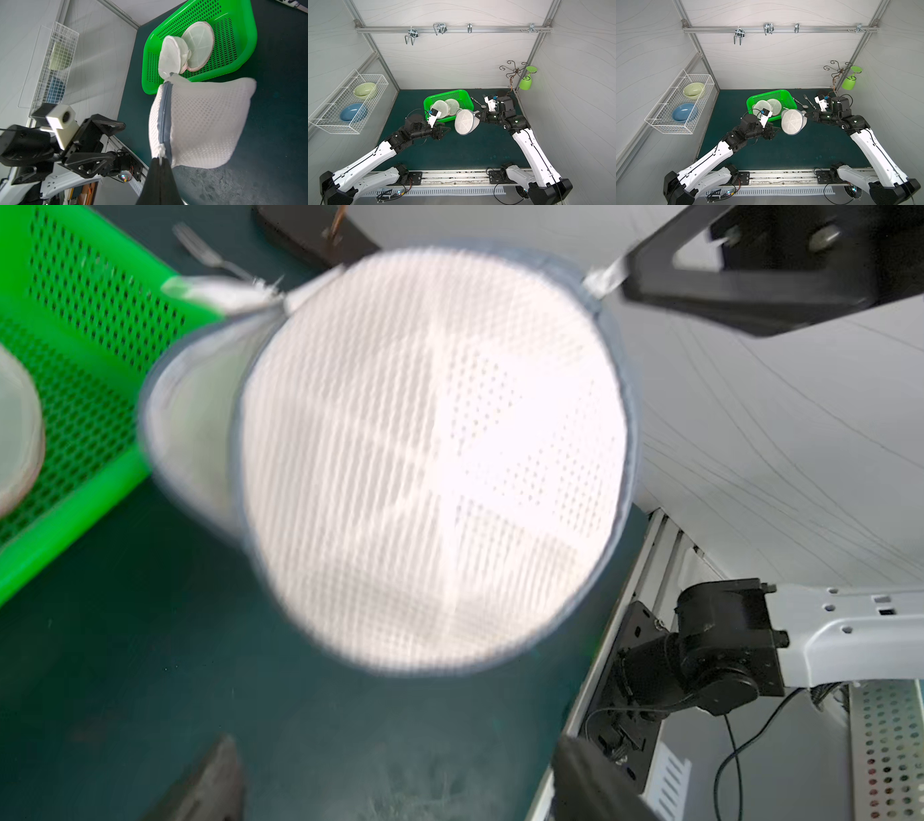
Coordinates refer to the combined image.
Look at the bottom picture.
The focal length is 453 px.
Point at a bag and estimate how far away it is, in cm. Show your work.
Pixel: (433, 454)
Opposite edges: (327, 272), (501, 660)
Size in pixels = √((501 - 327)² + (660 - 272)²) = 425 px
Real size ≈ 14.0 cm
Distance = focal length · real size / size in pixels = 453 · 14.0 / 425 = 14.9 cm
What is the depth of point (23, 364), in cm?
34.5
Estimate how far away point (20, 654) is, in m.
0.262
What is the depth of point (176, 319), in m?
0.337
